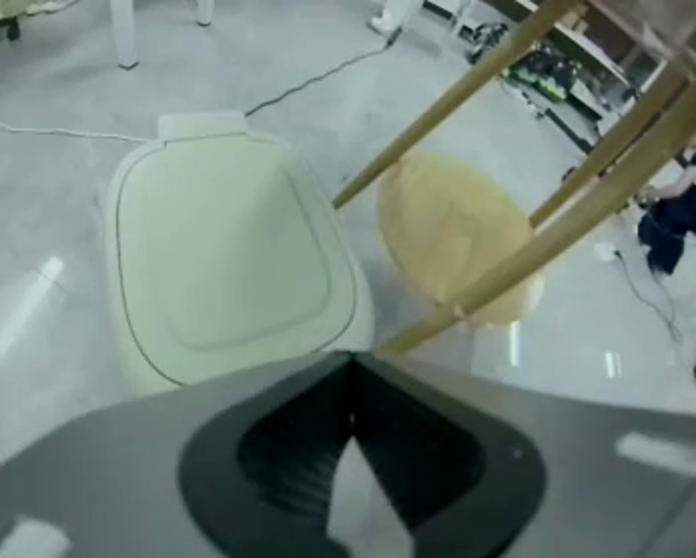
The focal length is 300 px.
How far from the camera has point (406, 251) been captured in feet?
1.520

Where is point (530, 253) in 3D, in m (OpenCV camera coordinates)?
(0.208, -0.021, 0.317)

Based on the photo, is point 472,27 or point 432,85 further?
point 472,27

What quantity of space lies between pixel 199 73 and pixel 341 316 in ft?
3.573

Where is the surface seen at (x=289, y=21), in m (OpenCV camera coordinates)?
(-0.318, -1.351, 1.210)

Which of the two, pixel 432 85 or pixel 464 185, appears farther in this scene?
pixel 432 85

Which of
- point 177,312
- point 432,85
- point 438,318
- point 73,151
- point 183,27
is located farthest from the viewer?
point 432,85

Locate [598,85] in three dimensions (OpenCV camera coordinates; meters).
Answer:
(2.796, -1.922, 2.267)

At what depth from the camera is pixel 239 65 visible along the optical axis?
0.928 meters

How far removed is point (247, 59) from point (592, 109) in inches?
135.74

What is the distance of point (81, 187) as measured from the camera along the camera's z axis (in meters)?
0.567

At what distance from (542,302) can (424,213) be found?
2.371ft

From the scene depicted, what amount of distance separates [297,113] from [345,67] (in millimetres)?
499

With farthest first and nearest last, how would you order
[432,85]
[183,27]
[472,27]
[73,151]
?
1. [472,27]
2. [432,85]
3. [183,27]
4. [73,151]

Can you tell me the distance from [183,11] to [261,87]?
750 millimetres

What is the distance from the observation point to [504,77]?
1863mm

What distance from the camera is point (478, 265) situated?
506mm

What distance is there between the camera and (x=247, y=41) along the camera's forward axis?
1011mm

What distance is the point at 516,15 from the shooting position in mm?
1989

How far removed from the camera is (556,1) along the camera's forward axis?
217mm

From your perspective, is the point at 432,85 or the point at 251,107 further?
the point at 432,85

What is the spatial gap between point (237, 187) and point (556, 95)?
3.064m

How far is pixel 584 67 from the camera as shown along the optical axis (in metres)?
2.161
